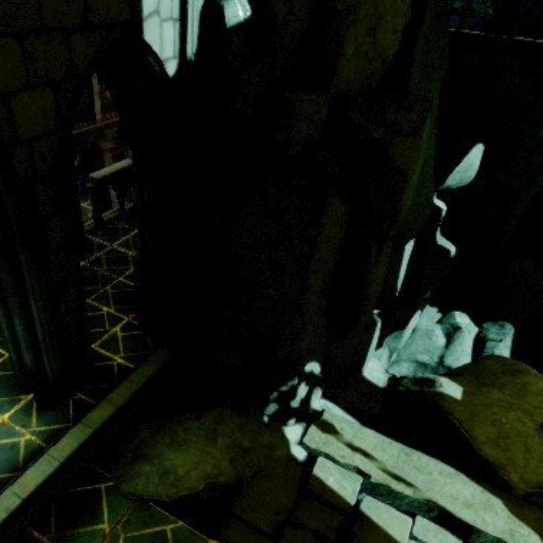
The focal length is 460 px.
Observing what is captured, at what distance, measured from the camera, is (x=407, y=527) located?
6108 millimetres

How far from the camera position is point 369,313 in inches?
329

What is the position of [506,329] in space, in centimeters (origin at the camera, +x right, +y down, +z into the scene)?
(859, 227, 1795)

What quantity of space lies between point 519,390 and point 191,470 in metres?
5.77

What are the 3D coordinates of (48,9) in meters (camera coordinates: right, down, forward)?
(-2.17, -2.50, 4.53)

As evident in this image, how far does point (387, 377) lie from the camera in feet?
30.0

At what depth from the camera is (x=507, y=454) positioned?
716 centimetres

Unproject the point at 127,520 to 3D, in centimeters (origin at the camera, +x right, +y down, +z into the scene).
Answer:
(-188, 326, 552)

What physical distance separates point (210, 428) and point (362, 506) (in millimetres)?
2438

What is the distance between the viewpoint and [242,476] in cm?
639

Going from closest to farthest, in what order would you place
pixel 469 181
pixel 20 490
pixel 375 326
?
pixel 20 490, pixel 375 326, pixel 469 181

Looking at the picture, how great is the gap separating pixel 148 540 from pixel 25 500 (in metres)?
1.62

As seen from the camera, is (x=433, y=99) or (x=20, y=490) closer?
(x=20, y=490)

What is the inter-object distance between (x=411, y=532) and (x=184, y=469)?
10.6 feet

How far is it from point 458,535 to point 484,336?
13000 mm

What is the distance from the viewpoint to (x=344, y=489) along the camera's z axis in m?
6.46

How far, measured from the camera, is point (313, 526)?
19.6 feet

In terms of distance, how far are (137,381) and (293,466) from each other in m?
2.75

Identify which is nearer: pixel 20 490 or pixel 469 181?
pixel 20 490

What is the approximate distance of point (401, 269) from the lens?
13661mm

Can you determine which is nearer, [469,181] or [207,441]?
[207,441]

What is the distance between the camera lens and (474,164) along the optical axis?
16.2m

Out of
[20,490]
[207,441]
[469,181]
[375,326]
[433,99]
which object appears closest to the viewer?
[20,490]
